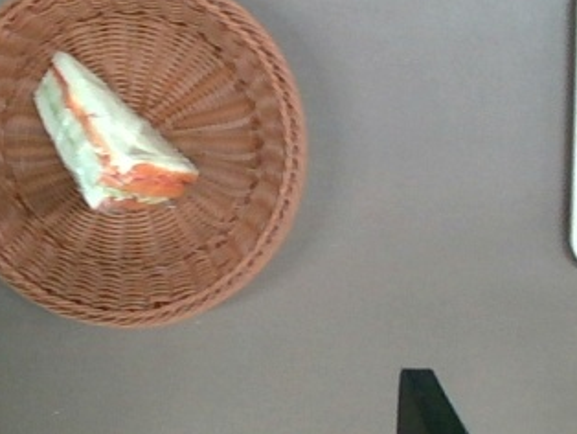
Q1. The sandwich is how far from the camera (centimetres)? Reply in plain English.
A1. Its depth is about 52 centimetres.

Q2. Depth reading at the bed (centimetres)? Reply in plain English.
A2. I don't see a bed.

